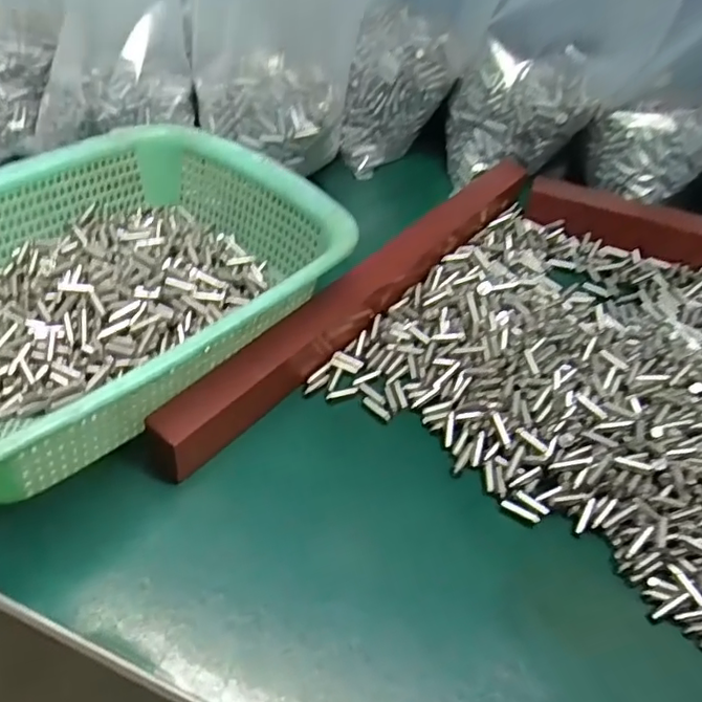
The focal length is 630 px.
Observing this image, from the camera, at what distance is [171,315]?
37.6cm

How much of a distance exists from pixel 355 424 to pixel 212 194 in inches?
9.19

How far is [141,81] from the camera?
499mm

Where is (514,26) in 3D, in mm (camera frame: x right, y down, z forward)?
(135, -271, 546)

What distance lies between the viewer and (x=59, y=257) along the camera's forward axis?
39.4cm

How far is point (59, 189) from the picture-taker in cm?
43.3

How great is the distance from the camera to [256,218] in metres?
0.475

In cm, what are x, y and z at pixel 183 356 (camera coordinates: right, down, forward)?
(-8.3, 0.3, 30.5)

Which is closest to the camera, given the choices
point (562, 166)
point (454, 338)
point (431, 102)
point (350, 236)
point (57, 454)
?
point (57, 454)

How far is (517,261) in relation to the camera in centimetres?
51.2

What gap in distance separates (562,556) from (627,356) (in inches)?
5.81

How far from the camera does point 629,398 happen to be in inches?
15.58

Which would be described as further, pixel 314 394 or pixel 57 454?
pixel 314 394

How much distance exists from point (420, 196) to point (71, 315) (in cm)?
37.1

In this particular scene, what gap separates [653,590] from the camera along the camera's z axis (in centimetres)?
33.7

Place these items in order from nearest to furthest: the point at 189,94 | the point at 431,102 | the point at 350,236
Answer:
1. the point at 350,236
2. the point at 189,94
3. the point at 431,102

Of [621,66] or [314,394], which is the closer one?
[314,394]

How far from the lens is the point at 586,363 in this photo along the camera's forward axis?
0.419 m

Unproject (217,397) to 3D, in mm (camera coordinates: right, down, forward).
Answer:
(-76, 26, 349)

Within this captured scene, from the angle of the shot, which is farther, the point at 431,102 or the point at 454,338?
the point at 431,102

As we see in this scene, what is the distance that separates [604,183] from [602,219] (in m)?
0.063

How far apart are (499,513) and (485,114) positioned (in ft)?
1.158

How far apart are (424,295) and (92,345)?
0.234 meters
